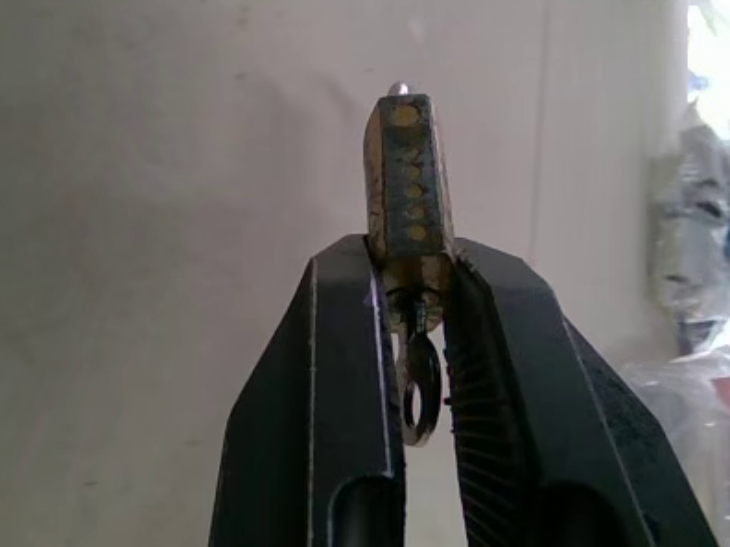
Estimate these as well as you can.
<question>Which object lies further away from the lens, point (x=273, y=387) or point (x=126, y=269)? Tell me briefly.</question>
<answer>It's point (x=126, y=269).</answer>
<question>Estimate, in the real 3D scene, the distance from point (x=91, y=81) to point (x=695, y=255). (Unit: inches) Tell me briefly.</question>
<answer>Straight line: 15 inches.</answer>
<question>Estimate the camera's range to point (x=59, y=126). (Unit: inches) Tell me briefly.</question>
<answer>The camera is 3 inches from point (x=59, y=126).</answer>
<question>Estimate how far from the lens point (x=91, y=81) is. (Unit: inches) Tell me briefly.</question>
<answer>Looks like 3 inches.</answer>
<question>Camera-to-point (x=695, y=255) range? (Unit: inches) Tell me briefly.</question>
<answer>Point (x=695, y=255) sits about 16 inches away.</answer>
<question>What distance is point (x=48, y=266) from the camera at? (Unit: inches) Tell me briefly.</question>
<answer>3 inches.</answer>
